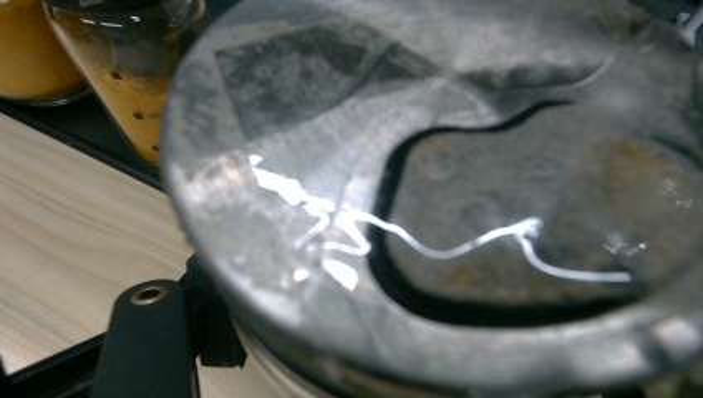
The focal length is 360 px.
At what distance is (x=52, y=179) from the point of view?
20.0cm

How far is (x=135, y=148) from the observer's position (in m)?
0.184

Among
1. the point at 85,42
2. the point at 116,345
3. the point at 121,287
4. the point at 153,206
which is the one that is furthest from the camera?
the point at 153,206

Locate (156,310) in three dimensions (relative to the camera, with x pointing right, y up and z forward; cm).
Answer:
(-3.5, -2.0, 6.5)

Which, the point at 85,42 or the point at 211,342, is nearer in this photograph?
the point at 211,342

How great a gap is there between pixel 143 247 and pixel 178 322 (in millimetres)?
138

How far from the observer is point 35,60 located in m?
0.190

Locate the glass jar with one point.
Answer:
(125, 75)

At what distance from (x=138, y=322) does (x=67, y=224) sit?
0.165m

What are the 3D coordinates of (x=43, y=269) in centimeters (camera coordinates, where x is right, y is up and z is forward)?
(-14.7, -3.3, 17.1)

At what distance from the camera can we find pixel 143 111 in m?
0.158

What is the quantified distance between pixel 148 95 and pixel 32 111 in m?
0.121

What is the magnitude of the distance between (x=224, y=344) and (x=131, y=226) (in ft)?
0.465

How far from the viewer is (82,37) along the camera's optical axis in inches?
5.25

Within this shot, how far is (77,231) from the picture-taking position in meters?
0.183

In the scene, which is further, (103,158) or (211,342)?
(103,158)

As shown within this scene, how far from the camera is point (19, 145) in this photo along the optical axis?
0.212m

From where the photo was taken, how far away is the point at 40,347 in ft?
0.500

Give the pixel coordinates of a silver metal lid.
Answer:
[431, 216]
